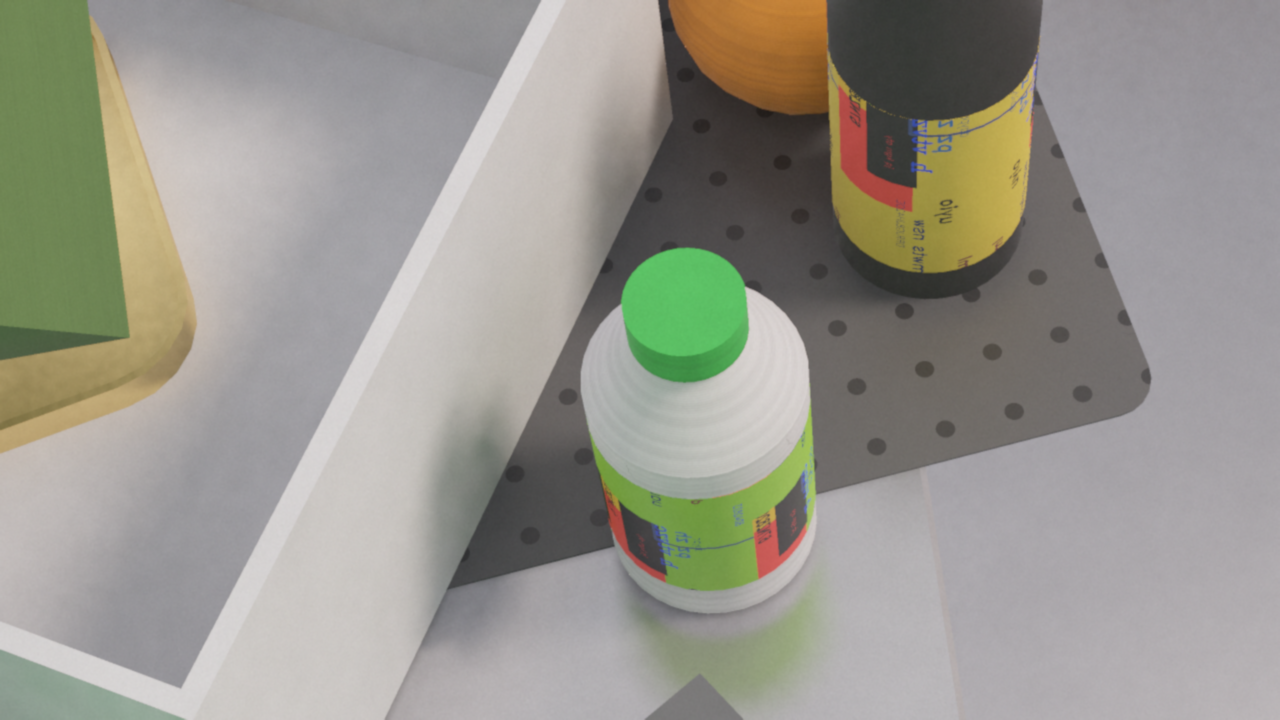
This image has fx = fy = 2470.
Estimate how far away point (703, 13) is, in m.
0.712
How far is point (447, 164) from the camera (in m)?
0.755
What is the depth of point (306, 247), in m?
0.744
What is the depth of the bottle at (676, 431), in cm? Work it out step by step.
Physical span ≈ 5.6 cm
Edge pixels: (590, 436), (811, 424)
Apparent span = sqrt((811 - 590)^2 + (436 - 424)^2) = 221 px
Depth = focal length * physical span / apparent span = 2470 * 5.6 / 221 = 62.6 cm
